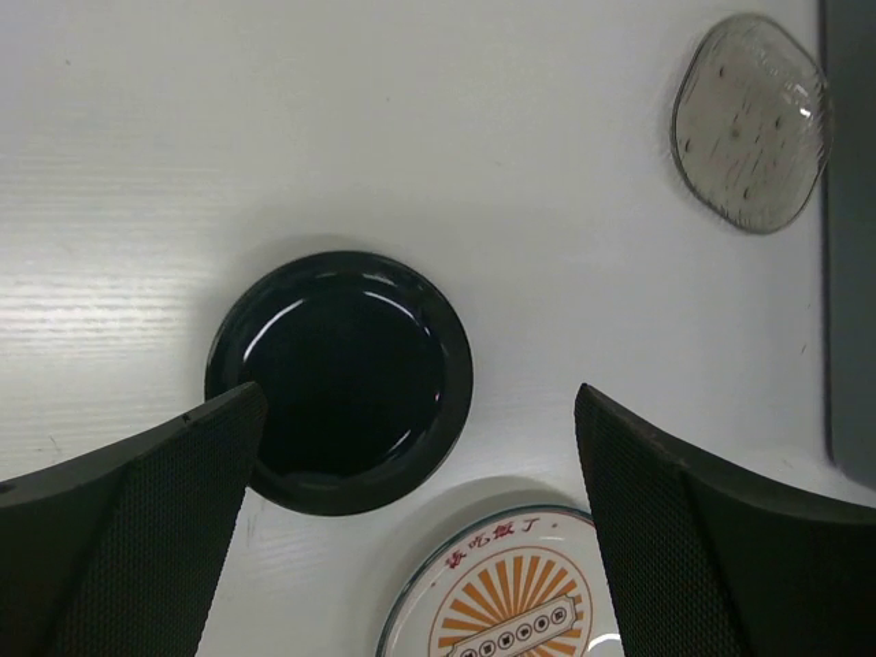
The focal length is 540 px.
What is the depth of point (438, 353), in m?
0.319
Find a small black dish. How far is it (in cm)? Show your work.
Pixel: (351, 342)
Endpoints: (285, 266), (402, 496)
Apparent size = sqrt((402 - 285)^2 + (496 - 266)^2) = 258 px
Actual size: about 14.7 cm
Distance = focal length * actual size / apparent size = 540 * 14.7 / 258 = 30.8 cm
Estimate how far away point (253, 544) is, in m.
0.307
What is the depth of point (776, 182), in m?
0.411
